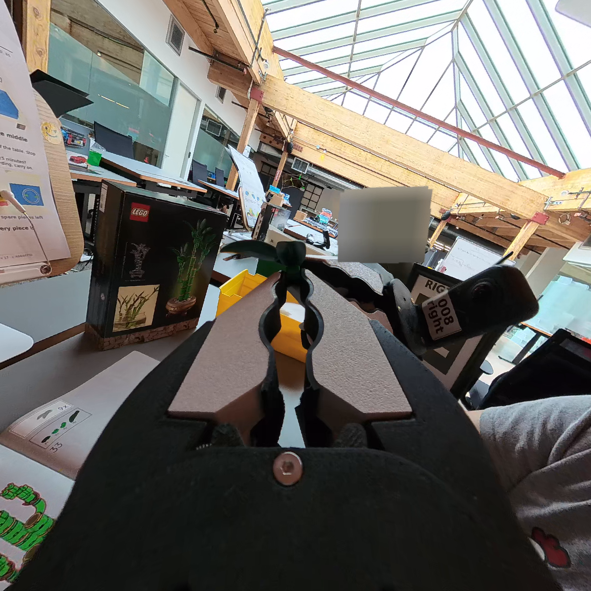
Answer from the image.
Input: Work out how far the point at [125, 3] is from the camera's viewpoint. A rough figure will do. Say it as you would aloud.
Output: one hundred forty-five inches
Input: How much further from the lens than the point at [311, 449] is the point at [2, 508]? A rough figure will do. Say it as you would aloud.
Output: six inches
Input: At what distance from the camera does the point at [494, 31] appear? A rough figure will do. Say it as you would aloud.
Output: one hundred eighty-nine inches
